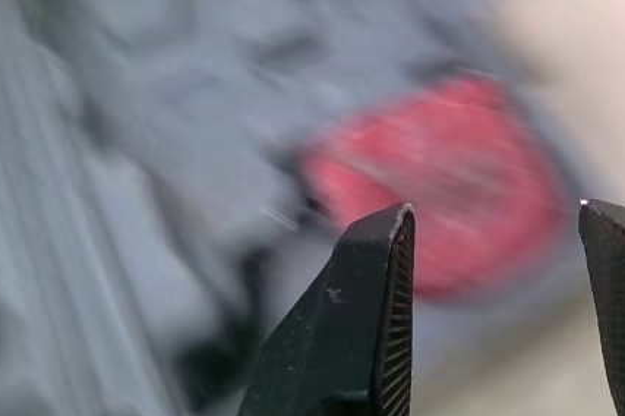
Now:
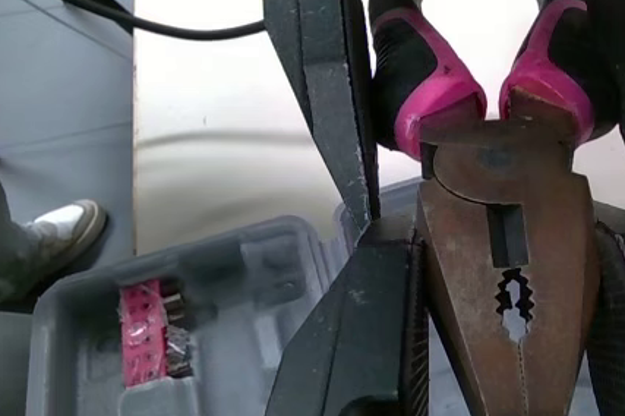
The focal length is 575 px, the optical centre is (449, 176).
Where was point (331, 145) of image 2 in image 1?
moved
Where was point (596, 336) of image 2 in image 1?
on the gripper
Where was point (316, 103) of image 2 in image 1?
moved
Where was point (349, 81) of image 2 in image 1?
moved
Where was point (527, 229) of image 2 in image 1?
moved
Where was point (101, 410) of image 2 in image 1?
out of view
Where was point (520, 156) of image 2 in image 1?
moved
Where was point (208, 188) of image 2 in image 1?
out of view
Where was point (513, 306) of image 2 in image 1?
moved
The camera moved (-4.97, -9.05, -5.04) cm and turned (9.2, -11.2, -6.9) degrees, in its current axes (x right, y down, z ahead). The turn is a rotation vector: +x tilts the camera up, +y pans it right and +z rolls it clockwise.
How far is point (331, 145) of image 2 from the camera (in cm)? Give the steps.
Match in image 1: it moved, so can't triangulate
Estimated depth ≈ 10.0 cm
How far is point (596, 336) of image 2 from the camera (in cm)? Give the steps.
Match in image 1: it moves with the camera, so can't triangulate
Estimated depth ≈ 8.1 cm
